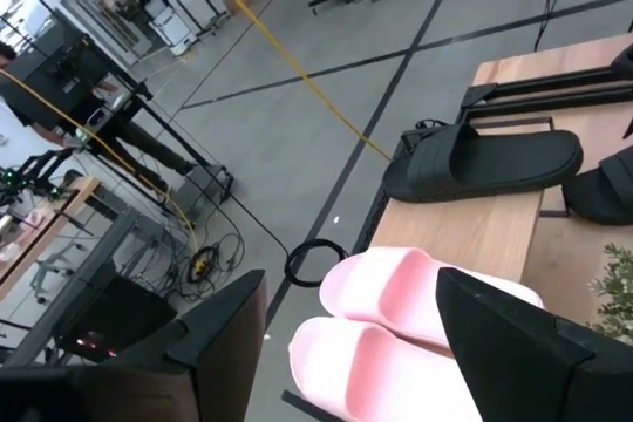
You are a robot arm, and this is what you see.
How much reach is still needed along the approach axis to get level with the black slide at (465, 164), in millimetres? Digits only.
396

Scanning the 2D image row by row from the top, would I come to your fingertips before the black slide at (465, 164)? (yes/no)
No.

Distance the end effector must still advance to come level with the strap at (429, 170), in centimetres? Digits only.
38.2

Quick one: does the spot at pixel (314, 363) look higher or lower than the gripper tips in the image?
Lower.

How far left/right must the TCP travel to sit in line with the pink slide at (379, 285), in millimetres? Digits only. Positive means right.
59

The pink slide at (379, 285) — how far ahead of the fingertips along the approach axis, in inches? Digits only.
10.3

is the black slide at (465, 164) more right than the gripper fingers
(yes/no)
Yes.

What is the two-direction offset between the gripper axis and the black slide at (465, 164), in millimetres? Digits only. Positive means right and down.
[189, 53]

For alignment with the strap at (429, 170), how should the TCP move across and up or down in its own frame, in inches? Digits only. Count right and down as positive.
[5.4, 2.3]

